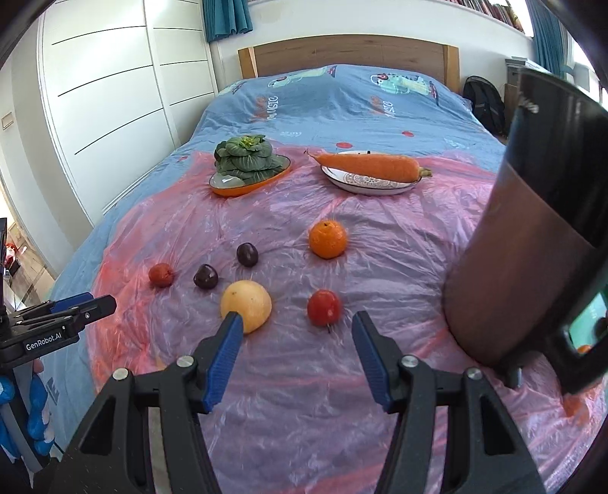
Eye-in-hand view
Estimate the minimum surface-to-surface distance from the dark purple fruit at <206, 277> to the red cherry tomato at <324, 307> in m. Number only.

0.114

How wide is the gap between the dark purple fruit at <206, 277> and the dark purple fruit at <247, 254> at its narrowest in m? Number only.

0.030

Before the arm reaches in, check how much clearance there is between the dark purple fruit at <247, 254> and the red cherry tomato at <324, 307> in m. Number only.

0.092

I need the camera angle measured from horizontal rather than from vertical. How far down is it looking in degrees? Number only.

43

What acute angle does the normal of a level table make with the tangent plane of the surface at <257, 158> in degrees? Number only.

34

